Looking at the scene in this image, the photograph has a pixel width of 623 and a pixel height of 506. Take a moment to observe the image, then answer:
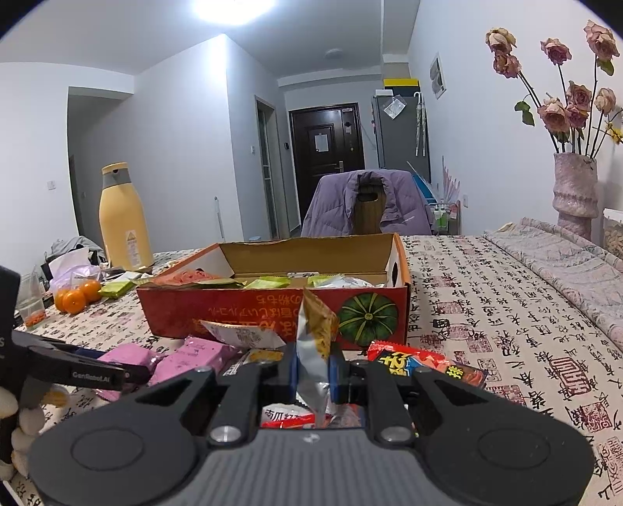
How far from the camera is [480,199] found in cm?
142.4

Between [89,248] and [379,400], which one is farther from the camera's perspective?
[89,248]

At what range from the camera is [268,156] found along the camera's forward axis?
3.761 meters

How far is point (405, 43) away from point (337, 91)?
175.8 cm

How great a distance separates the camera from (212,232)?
116.46 inches

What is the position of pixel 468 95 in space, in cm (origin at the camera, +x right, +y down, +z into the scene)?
(92.4, -110.6, 127.2)

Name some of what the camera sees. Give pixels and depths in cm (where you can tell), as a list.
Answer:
- pink packets [194,354]: 26.4 cm
- box [241,311]: 29.2 cm
- red packet [425,363]

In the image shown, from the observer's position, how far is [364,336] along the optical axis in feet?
0.900

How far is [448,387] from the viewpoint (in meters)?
0.075

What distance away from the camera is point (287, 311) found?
0.280m

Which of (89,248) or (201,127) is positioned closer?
(89,248)

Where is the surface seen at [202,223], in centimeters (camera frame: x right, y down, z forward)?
(-119.1, -62.5, 294.0)

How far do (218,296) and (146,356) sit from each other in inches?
3.95

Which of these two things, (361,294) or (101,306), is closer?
(361,294)

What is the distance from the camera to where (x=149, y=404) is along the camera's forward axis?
0.065 metres

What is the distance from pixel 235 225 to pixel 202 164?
759mm

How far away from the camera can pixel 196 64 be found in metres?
2.300

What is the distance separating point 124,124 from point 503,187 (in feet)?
12.777
